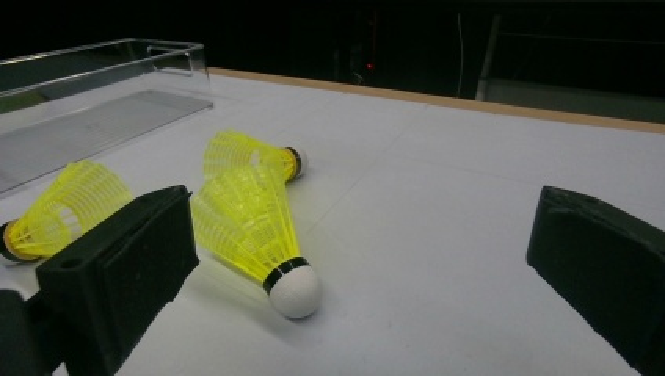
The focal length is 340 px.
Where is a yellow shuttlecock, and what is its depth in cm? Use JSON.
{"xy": [234, 149], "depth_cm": 24.7}
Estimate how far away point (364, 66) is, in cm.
131.7
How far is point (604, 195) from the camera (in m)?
0.264
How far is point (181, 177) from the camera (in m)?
0.299
